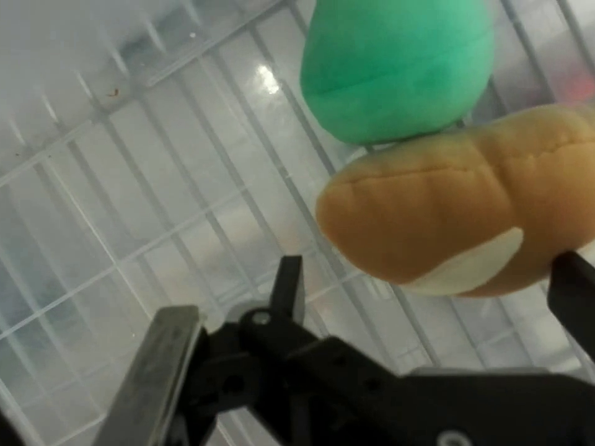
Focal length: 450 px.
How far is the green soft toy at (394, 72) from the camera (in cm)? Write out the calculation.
Actual span ≈ 6.5 cm
Opposite edges: (300, 72), (491, 72)
Span in the image = 491 - 300 = 191 px
Distance from the camera = focal length * actual span / span in the image = 450 * 6.5 / 191 = 15.3 cm
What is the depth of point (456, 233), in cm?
14.2
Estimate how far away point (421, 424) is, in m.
0.073
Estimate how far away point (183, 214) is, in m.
0.211
